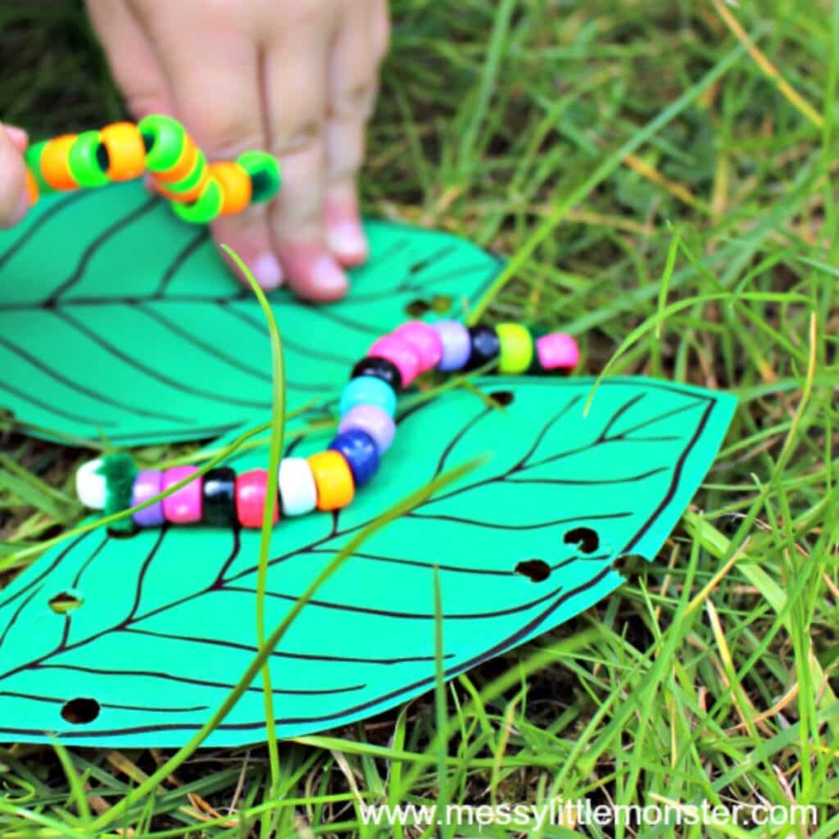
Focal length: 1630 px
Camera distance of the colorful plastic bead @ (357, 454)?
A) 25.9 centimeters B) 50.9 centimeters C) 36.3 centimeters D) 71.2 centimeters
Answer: A
